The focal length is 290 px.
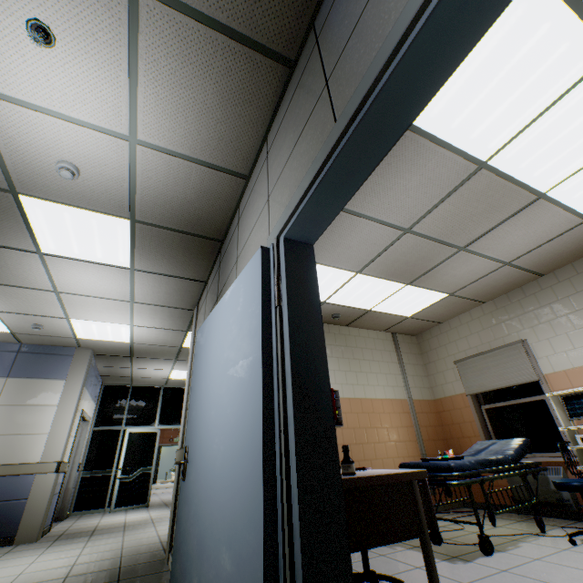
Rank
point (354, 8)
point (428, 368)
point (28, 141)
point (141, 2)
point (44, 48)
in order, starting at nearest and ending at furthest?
point (354, 8) → point (141, 2) → point (44, 48) → point (28, 141) → point (428, 368)

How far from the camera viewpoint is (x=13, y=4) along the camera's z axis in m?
1.66

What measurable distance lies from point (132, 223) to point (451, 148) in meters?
3.30

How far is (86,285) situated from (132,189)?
2197 millimetres

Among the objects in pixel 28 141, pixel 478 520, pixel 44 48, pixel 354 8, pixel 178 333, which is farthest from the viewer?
pixel 178 333

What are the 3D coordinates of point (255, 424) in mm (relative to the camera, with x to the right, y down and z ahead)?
(-160, 593, 1296)

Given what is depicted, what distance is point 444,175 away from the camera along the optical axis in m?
2.88

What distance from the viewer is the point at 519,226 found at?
11.9 ft

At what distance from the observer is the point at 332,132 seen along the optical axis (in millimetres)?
1260

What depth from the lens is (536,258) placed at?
4.28 meters

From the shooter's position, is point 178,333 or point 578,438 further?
point 178,333

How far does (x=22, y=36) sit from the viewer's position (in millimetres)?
1786

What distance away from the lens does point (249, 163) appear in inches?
104

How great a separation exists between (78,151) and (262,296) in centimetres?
222

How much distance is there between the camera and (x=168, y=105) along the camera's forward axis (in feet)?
7.13

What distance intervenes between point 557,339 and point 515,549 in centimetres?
300

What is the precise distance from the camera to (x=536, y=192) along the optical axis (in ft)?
10.4

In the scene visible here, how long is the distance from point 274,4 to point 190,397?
2.79 m

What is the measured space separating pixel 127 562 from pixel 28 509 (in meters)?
2.95

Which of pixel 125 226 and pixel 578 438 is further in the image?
pixel 578 438

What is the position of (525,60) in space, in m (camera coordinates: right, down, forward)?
(1.65, -1.63, 2.05)

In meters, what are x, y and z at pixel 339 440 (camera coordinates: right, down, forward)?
(0.80, 2.50, 4.89)

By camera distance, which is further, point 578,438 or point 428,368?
point 428,368
